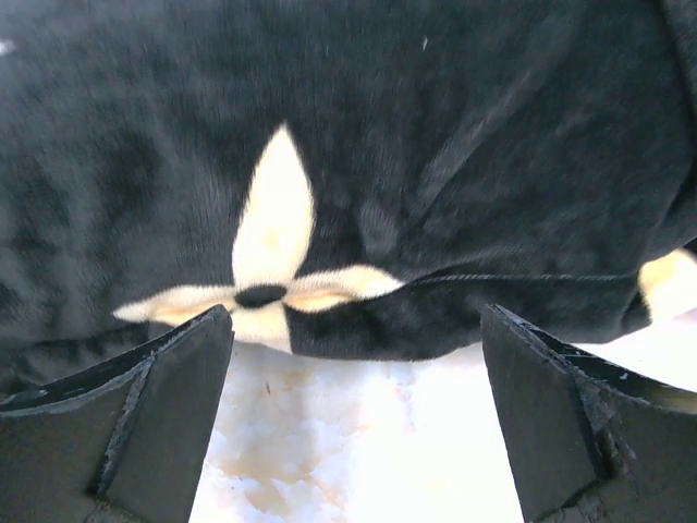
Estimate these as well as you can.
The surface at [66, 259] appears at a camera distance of 170 mm.
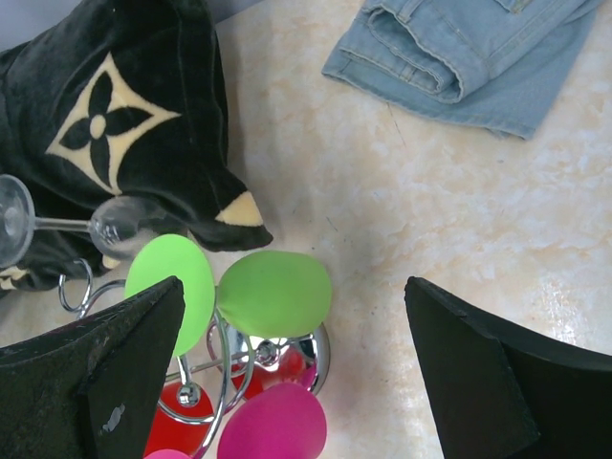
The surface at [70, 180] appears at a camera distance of 418 mm.
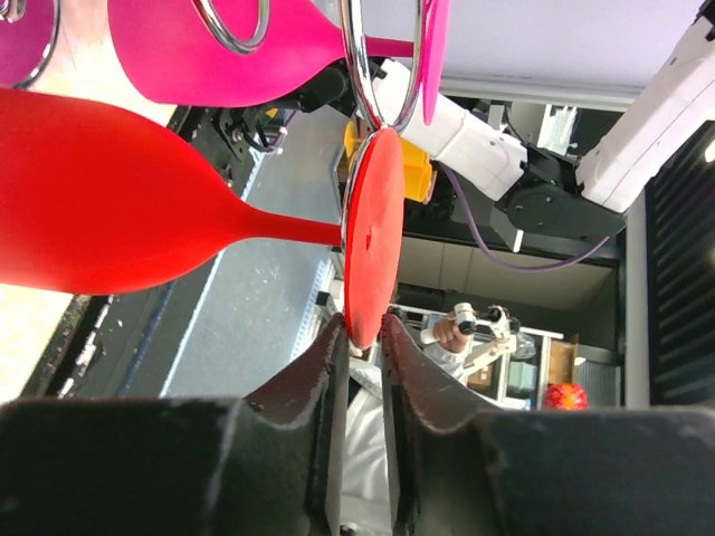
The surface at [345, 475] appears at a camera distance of 1026 mm.
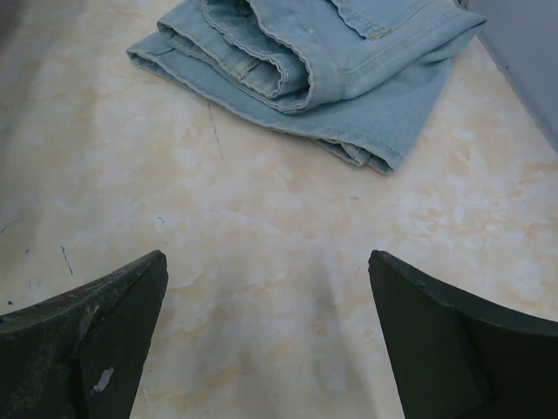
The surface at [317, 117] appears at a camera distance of 261 mm.
